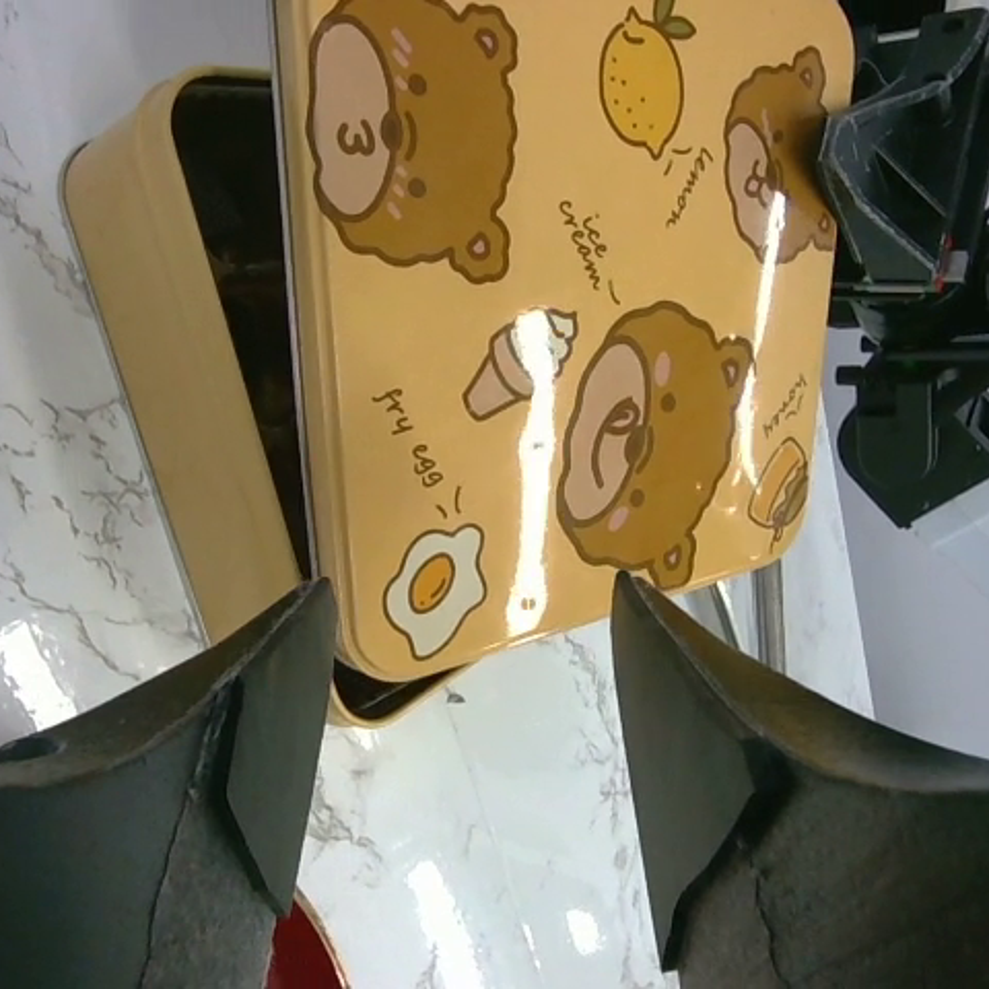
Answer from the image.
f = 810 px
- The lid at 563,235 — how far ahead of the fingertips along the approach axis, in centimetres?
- 10.2 centimetres.
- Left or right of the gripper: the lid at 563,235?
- I'm going with right.
